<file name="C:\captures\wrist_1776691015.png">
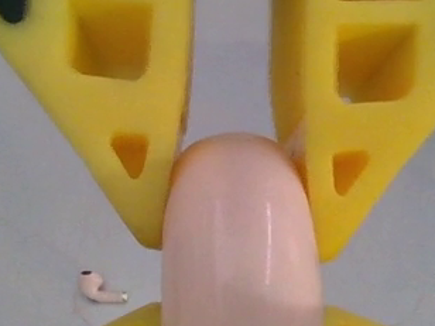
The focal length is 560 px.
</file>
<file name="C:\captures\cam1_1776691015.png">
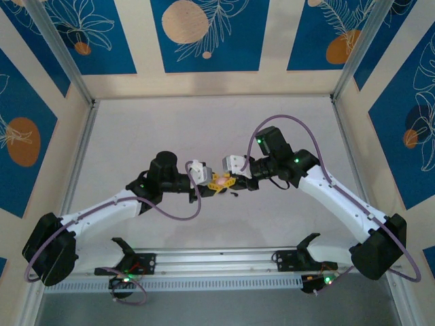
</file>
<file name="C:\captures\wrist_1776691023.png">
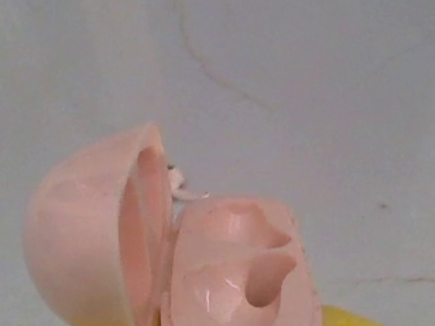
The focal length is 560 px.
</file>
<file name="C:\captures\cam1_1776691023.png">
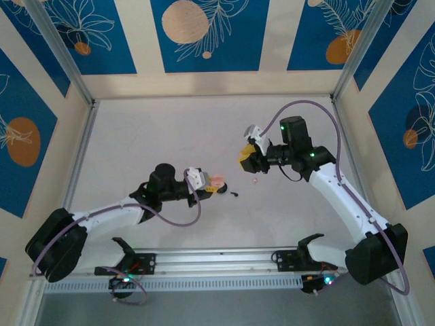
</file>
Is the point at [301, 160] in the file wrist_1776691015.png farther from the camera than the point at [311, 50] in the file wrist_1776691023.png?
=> No
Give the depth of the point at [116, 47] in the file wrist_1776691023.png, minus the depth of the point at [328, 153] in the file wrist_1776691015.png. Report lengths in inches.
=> 14.3
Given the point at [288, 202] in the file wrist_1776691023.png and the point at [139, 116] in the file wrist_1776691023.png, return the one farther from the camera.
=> point at [139, 116] in the file wrist_1776691023.png
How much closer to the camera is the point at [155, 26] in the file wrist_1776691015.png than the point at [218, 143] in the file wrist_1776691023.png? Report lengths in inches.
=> 11.1
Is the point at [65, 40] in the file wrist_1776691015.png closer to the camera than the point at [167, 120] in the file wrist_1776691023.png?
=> Yes
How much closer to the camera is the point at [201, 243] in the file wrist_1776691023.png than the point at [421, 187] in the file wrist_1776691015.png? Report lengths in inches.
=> 11.7
